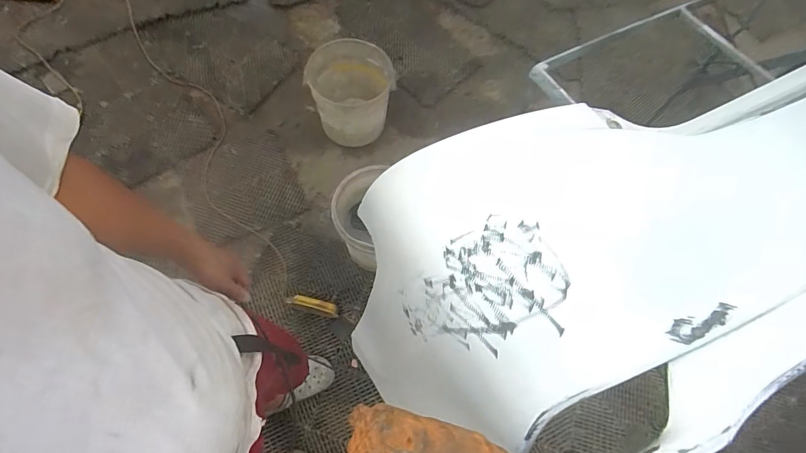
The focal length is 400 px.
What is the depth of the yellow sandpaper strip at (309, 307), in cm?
141.1
